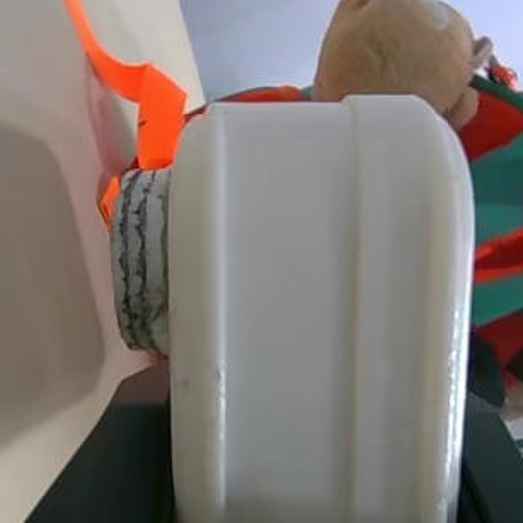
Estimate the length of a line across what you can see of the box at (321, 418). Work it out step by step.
Physical size: about 2.7 cm
Endpoints: (172, 418), (462, 418)
Apparent size = 462 - 172 = 290 px
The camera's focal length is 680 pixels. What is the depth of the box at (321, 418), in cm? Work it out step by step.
Depth = focal length * physical size / apparent size = 680 * 2.7 / 290 = 6.3 cm
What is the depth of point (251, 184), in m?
0.064
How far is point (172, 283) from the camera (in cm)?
6.5
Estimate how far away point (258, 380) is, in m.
0.062
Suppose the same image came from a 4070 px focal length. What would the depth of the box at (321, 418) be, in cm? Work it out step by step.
Depth = focal length * physical size / apparent size = 4070 * 2.7 / 290 = 37.9 cm
